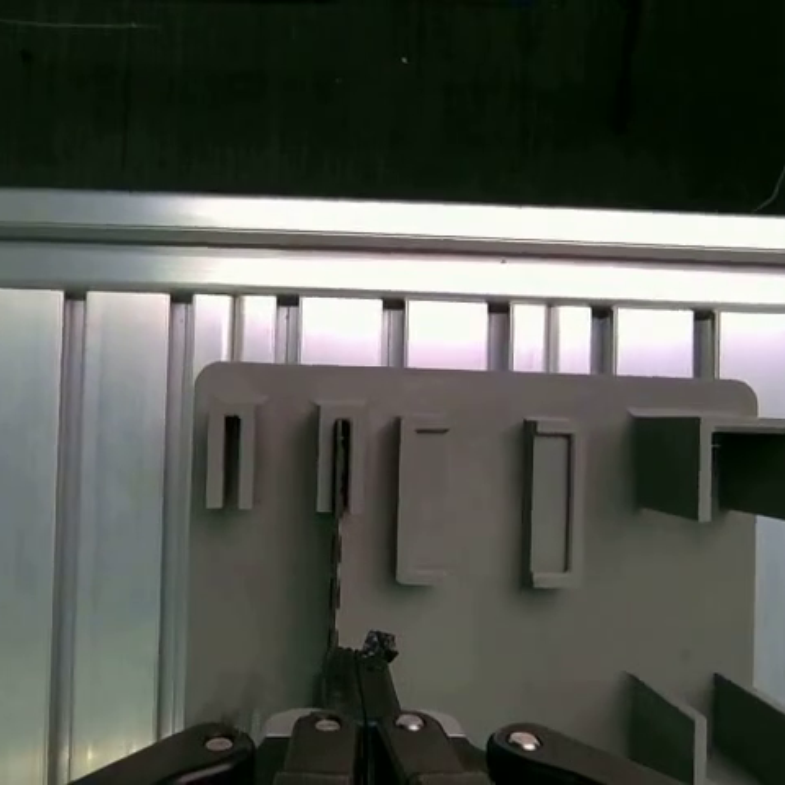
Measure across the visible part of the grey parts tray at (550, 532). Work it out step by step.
True size ~ 20.7 cm
Edge pixels: (191, 563), (753, 584)
Size in pixels = sqrt((753 - 191)**2 + (584 - 563)**2) = 562 px
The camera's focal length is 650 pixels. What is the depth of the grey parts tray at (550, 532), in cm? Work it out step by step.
Depth = focal length * true size / size in pixels = 650 * 20.7 / 562 = 23.9 cm
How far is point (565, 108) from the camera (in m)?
1.070
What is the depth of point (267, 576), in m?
0.233
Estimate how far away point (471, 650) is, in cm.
23.4
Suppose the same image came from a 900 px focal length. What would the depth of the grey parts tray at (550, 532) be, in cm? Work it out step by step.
Depth = focal length * true size / size in pixels = 900 * 20.7 / 562 = 33.1 cm
